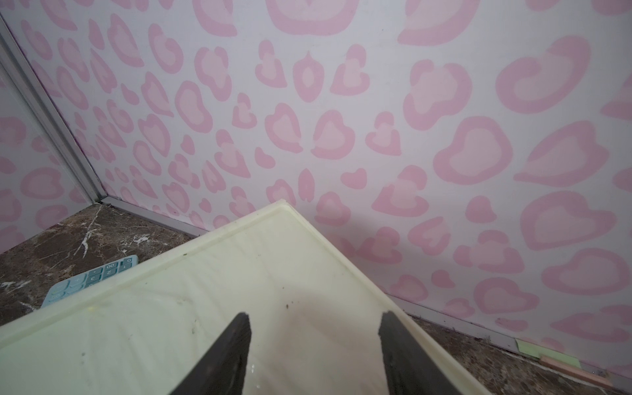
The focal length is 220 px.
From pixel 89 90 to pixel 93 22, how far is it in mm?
131

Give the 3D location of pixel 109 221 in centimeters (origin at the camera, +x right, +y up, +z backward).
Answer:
(-46.3, -4.6, -50.1)

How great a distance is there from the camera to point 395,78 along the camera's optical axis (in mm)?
236

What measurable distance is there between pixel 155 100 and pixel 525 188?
1.755 feet

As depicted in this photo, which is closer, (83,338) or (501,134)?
(83,338)

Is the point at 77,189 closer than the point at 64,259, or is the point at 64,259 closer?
the point at 64,259

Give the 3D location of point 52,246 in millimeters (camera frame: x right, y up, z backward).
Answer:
(-526, -88, -444)

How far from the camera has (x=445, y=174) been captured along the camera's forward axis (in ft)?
0.866

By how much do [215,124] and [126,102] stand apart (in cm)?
19.2

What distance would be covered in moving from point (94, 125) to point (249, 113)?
39.5 cm

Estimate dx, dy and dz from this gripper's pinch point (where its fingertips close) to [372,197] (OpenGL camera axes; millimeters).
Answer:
(83, 53, -220)

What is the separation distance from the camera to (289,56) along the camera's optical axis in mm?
264

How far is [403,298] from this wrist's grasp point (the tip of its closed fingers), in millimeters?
353

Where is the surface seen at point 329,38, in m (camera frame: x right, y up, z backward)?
(0.018, 0.164, -0.240)

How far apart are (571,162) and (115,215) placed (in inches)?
30.60

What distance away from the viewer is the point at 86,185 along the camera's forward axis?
0.564 metres

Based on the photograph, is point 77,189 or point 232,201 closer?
point 232,201

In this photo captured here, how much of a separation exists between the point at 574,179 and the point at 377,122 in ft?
0.661

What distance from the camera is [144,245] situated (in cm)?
45.1

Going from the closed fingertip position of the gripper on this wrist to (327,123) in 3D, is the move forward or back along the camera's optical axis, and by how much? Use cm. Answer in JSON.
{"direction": "forward", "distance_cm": 19.2}

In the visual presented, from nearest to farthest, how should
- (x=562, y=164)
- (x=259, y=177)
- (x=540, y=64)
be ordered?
1. (x=540, y=64)
2. (x=562, y=164)
3. (x=259, y=177)

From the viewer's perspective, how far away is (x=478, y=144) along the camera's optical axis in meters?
0.237

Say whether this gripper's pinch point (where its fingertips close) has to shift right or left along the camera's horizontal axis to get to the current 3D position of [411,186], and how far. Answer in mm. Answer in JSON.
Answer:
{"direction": "right", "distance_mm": 126}

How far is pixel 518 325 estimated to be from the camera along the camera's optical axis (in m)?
0.331

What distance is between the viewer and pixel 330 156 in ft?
1.008

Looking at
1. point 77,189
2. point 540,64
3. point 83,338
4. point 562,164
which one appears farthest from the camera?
point 77,189

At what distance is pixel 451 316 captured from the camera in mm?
368
